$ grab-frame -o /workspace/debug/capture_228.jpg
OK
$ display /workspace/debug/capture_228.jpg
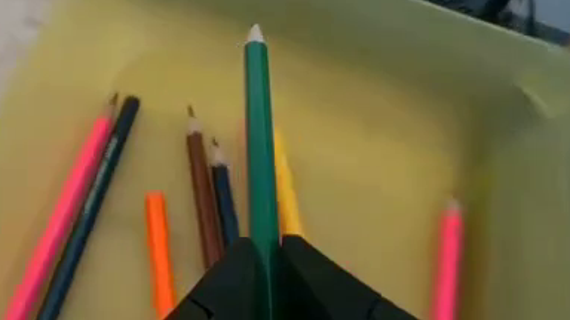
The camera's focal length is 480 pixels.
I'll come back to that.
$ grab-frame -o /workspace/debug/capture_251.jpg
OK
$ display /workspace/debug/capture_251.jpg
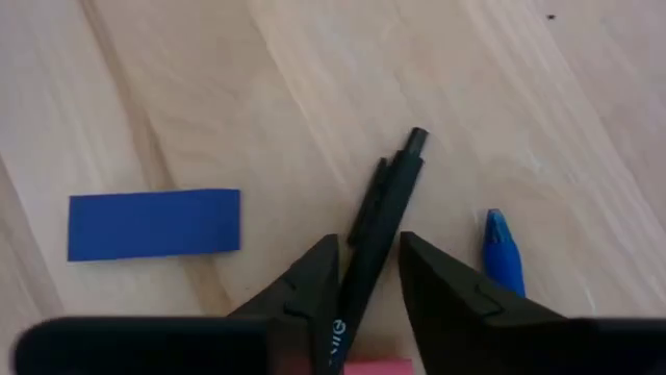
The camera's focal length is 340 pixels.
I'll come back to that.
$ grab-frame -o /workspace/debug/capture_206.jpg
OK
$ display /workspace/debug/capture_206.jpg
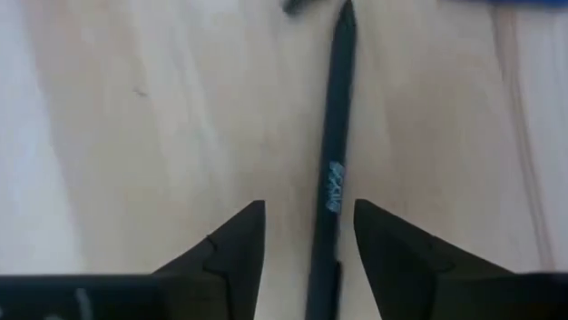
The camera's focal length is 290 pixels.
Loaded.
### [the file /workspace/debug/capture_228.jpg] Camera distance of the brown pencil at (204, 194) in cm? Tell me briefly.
The camera is 19.3 centimeters from the brown pencil at (204, 194).

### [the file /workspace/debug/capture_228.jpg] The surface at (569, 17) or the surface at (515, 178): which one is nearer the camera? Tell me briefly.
It looks like the surface at (515, 178) is nearer.

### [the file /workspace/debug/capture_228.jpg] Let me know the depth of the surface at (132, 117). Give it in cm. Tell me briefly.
That's 20.0 centimeters.

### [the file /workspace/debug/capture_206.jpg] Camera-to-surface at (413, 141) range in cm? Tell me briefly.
It's 11.6 centimeters away.

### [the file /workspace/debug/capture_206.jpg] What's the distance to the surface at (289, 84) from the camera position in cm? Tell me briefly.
Approximately 11.9 centimeters.

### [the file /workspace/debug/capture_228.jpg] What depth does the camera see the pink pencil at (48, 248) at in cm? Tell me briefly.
16.8 centimeters, roughly.

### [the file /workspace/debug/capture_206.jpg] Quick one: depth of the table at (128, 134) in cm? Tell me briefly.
12.4 centimeters or so.

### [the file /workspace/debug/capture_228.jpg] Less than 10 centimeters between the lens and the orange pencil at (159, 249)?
no

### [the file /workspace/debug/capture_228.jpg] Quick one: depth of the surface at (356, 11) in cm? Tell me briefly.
It's about 19.0 centimeters away.

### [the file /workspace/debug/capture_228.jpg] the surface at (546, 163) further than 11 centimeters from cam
yes

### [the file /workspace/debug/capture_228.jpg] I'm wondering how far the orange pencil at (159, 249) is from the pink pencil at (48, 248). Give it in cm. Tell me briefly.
About 4.1 centimeters, straight-line.

